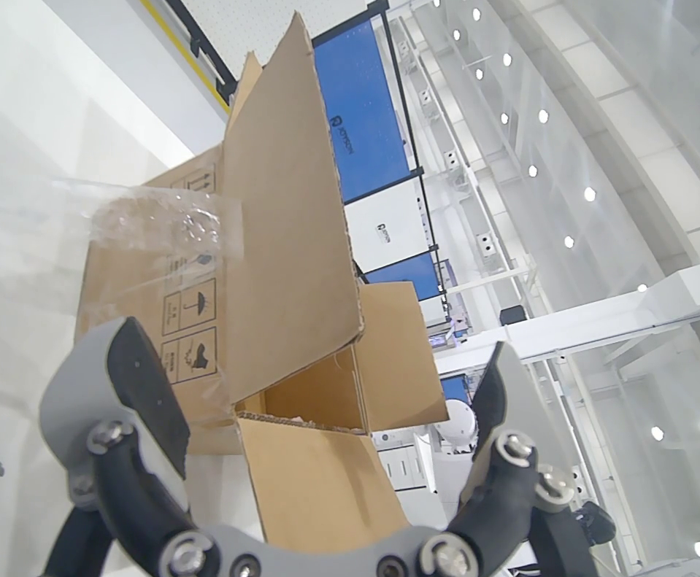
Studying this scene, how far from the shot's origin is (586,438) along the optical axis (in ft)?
18.219

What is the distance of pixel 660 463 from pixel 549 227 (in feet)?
13.275

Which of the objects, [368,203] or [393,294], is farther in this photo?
[368,203]

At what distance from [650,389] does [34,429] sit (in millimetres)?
6933

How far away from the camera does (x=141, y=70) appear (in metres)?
1.575

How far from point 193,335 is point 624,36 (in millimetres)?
6691

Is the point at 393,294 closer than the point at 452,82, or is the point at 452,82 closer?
the point at 393,294

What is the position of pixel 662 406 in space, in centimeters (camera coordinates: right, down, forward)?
(450.6, 169.0, 497.9)

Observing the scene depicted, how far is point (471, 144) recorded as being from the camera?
7284 mm

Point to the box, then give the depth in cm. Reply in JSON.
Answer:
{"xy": [280, 233], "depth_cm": 20.9}

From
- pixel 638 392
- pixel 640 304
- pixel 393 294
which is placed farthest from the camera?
pixel 638 392

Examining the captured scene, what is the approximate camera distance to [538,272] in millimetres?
6377

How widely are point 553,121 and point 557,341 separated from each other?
11.654 feet

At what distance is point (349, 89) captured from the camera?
8.530ft

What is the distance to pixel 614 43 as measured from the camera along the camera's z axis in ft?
16.158

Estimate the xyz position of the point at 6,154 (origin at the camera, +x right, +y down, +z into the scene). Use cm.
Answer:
(-29.3, -11.7, 27.2)

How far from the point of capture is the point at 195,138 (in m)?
1.875

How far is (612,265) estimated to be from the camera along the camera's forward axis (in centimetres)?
533.1
